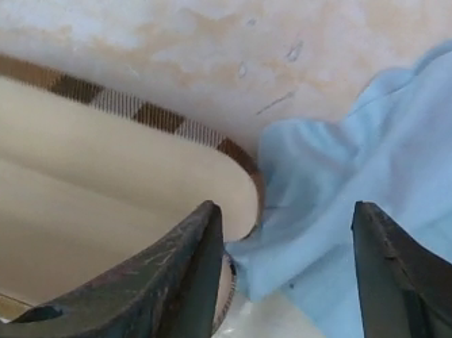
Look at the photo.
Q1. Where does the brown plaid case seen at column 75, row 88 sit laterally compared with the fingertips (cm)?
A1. Left by 7.8 cm.

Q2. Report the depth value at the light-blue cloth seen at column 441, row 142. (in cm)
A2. 22.1 cm.

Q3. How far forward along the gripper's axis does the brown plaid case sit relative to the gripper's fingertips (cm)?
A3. 5.5 cm.

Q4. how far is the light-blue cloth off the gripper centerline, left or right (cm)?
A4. Right by 6.1 cm.

